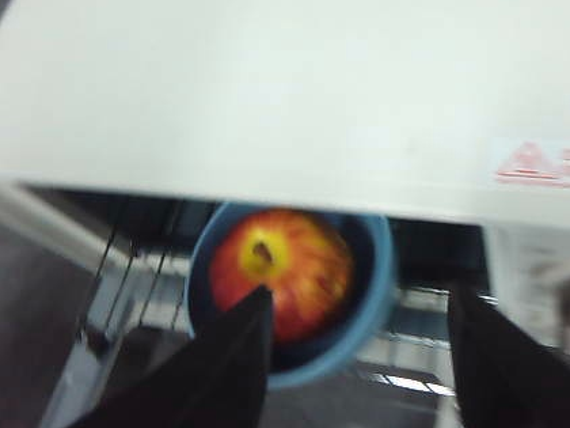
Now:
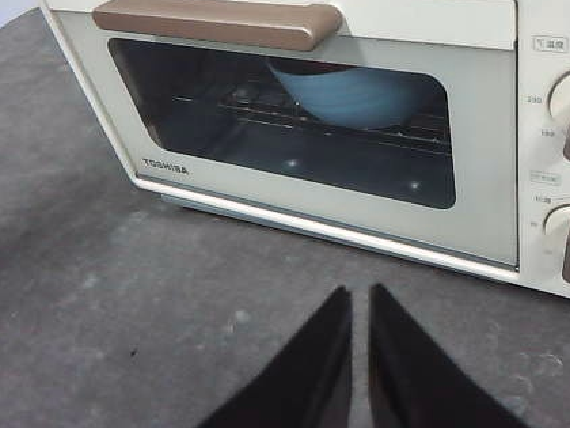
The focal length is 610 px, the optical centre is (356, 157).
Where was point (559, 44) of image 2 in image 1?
[550, 254]
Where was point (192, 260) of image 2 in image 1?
hidden
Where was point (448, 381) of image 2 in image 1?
on the gripper
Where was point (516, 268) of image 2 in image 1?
hidden
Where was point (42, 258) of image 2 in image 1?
[47, 373]
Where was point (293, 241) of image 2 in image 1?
hidden
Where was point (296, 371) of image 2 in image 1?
on the gripper
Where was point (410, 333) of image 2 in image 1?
on the gripper
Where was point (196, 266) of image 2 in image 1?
hidden
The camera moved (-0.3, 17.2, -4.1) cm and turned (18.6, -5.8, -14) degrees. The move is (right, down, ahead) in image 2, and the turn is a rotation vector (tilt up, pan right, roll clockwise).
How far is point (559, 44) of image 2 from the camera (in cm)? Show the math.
In image 1: (550, 254)
Lens distortion: small
Without the rotation = (550, 254) rotated by (-18.6, 5.8, 14) degrees = (590, 547)
Disparity in y = 547 - 44 = 503 px
Pixels from centre = 547 - 157 = 390 px
Depth = (focal length * move down - pixels from centre * move ahead) / disparity = (610 * 17.2 - 390 * (-4.1)) / 503 = (10492 - (-1599)) / 503 = 12091 / 503 = 24.0 cm
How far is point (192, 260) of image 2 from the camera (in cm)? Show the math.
In image 1: hidden, so can't triangulate
Estimated depth ~ 43.0 cm
